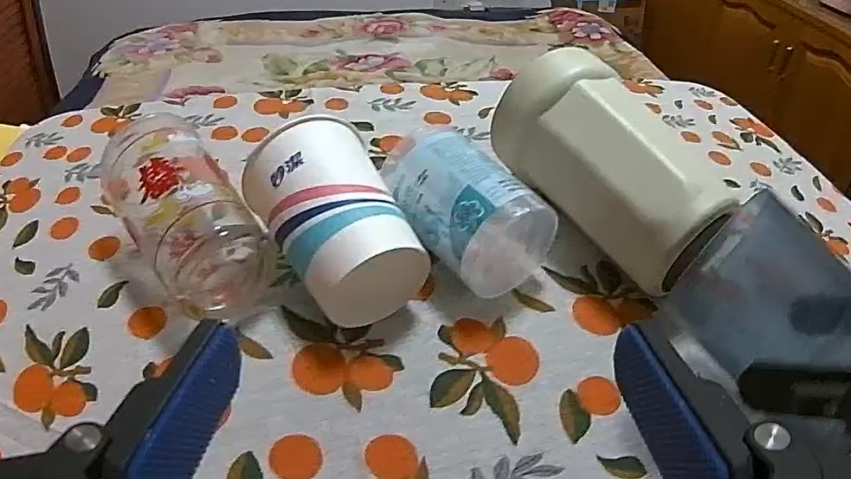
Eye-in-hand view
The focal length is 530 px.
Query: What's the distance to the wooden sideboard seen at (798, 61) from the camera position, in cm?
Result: 127.4 cm
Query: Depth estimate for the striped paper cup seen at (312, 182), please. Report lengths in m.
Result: 0.233 m
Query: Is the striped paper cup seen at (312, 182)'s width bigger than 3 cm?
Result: Yes
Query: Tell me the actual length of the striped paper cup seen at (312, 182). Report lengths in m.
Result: 0.103 m
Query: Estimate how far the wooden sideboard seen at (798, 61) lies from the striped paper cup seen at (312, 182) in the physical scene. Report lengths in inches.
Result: 62.2 in
